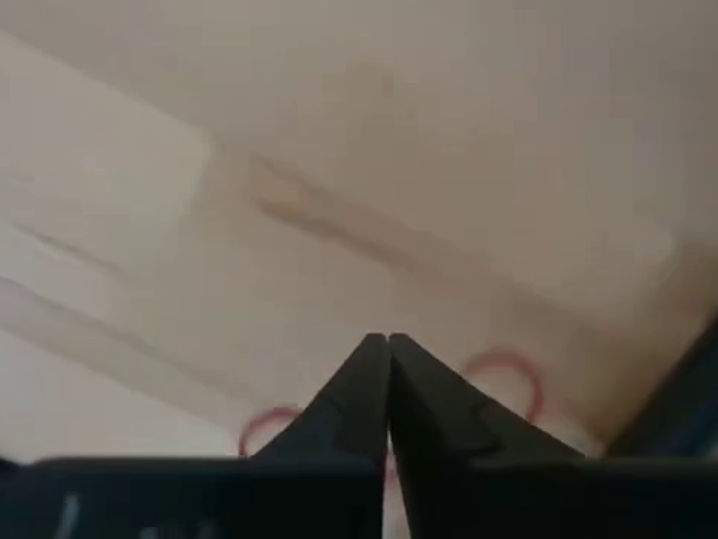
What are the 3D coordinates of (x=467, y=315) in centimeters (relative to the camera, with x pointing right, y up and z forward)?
(4.4, -1.9, 20.0)

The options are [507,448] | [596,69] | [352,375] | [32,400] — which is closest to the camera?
[507,448]

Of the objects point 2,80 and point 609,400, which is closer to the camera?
point 2,80

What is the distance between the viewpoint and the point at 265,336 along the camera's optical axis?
205 mm

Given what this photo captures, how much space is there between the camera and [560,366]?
0.206m

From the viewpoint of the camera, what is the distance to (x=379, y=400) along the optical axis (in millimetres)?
72

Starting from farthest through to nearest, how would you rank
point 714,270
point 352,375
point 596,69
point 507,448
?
1. point 714,270
2. point 596,69
3. point 352,375
4. point 507,448

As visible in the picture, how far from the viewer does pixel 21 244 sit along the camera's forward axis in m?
0.193

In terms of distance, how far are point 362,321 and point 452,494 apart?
0.135 metres

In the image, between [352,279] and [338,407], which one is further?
[352,279]

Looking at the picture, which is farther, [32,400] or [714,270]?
[32,400]

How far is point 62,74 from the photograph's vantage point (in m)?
0.172

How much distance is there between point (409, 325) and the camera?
201 millimetres

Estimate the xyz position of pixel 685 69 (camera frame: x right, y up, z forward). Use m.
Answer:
(0.112, 0.068, 0.168)

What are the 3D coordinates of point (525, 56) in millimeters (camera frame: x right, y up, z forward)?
(57, 73, 168)

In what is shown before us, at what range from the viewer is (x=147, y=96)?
17.4 cm

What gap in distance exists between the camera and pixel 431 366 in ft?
0.263

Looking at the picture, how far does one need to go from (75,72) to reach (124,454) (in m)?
0.168

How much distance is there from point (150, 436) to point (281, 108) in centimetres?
16.0

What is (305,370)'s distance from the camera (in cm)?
21.0

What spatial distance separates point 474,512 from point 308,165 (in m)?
0.144

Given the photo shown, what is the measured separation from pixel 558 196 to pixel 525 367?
7.2cm

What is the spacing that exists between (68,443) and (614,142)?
268mm
